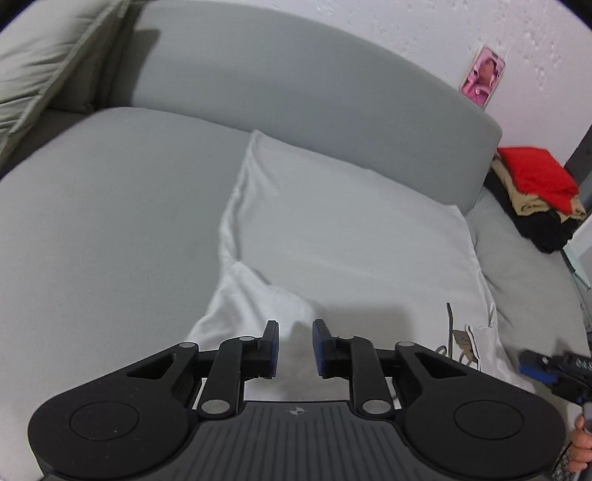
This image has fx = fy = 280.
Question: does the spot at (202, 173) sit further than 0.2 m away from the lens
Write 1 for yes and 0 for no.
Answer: 1

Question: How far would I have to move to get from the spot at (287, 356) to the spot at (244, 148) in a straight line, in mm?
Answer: 329 mm

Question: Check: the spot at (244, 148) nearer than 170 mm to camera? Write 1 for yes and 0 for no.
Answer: 0

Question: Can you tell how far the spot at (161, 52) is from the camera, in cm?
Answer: 39.0 cm

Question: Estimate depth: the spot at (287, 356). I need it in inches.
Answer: 8.3 in

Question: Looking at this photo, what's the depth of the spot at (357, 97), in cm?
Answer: 44.1 cm

